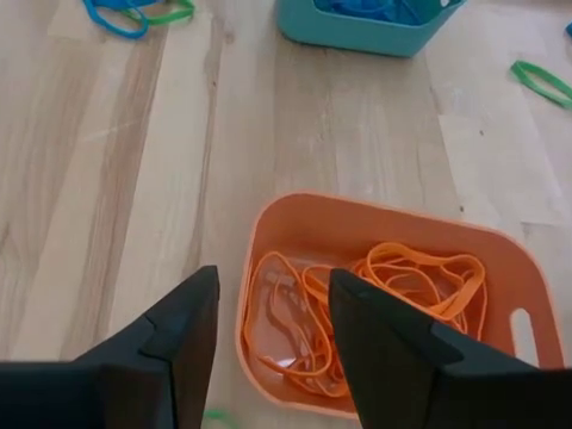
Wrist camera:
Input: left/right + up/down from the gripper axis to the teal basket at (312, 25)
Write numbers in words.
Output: two inches right; four inches up
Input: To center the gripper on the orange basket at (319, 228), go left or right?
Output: right
